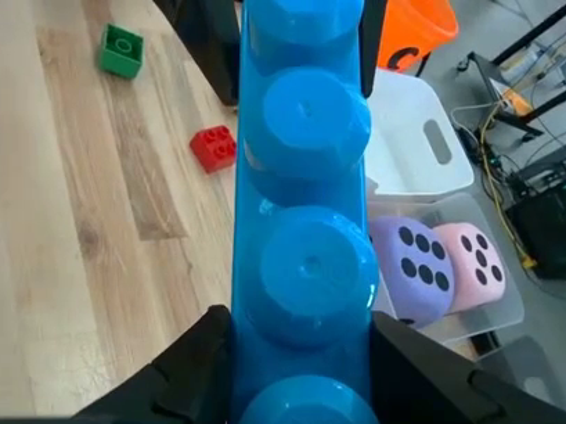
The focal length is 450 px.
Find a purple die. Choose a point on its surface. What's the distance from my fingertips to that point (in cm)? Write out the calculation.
Where the fingertips would meet: pixel (300, 328), depth ≈ 10.9 cm
Purple die: pixel (411, 254), depth ≈ 36.3 cm
Forward = object depth − fingertip depth = 36.3 − 10.9 = 25.4 cm
Right of the fingertips ≈ 11.4 cm
Down from the fingertips ≈ -1.6 cm
Distance = √(forward² + right² + down²) = √(25.4² + 11.4² + (-1.6)²) = 27.9 cm
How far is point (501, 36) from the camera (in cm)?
387.5
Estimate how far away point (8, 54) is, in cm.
33.4
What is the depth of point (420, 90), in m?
0.52
